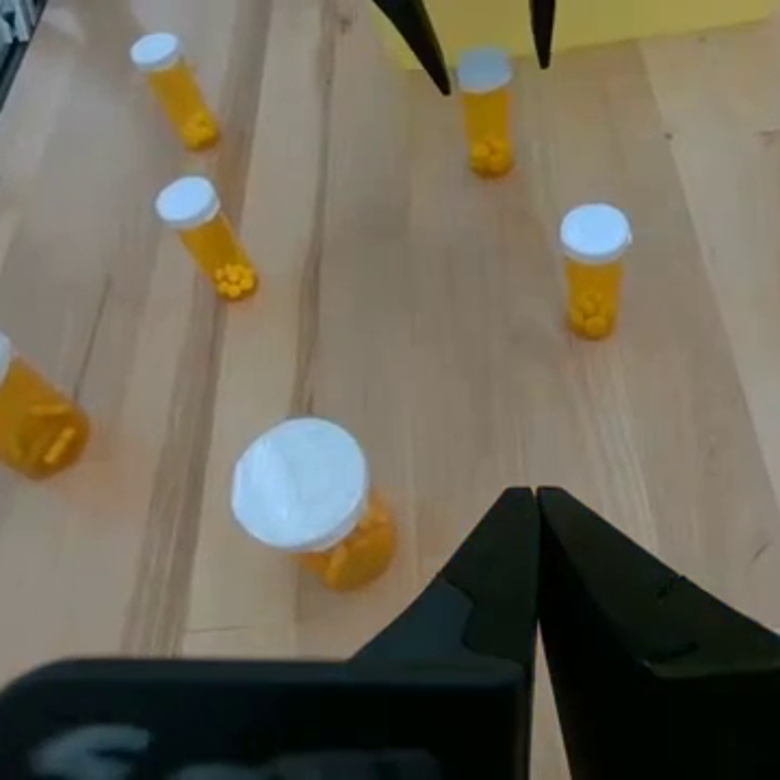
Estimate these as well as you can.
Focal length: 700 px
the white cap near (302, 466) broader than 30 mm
Yes.
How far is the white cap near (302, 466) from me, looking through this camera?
0.229 m.
